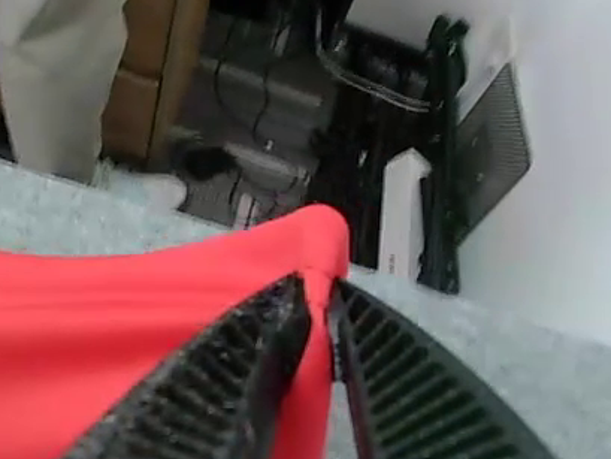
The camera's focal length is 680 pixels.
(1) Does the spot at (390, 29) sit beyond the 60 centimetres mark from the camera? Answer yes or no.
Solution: yes
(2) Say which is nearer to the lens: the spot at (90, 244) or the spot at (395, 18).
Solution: the spot at (90, 244)
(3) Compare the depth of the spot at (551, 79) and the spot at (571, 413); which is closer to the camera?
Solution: the spot at (571, 413)
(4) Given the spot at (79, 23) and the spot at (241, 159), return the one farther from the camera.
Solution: the spot at (241, 159)
